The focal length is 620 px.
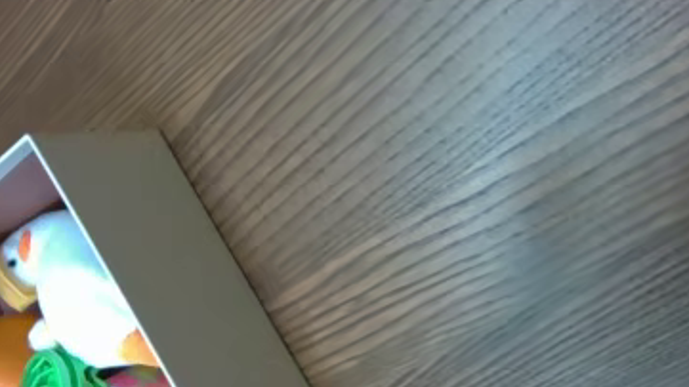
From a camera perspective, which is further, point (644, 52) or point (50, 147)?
point (50, 147)

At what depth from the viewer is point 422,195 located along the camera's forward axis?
1.032 feet

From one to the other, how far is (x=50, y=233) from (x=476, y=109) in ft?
0.754

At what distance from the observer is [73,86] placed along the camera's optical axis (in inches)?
15.55

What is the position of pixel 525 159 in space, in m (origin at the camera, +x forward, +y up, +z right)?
(0.293, 0.016, 0.087)

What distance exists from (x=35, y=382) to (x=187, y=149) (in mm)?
149

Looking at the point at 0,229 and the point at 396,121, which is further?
the point at 0,229

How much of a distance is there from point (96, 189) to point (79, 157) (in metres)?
0.018

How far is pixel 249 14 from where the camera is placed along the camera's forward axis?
0.342 m

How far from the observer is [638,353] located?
0.923ft

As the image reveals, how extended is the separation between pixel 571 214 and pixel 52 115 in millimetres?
320

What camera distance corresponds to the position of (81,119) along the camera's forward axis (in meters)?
0.395

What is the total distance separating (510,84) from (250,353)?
190 mm

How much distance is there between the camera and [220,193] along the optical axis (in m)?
0.361

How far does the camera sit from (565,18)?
11.00 inches

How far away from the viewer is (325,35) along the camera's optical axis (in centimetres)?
32.6

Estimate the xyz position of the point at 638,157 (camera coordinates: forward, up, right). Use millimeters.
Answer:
(273, 16, 134)

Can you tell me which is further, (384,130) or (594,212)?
(384,130)

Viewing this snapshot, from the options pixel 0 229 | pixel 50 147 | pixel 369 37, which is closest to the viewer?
pixel 50 147

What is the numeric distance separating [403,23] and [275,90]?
0.079m

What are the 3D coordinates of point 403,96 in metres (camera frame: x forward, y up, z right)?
(0.313, 0.049, 0.030)

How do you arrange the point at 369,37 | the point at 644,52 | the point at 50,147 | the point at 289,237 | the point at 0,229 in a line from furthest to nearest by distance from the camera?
the point at 0,229 > the point at 289,237 > the point at 369,37 > the point at 50,147 > the point at 644,52

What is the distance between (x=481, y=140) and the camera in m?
0.300
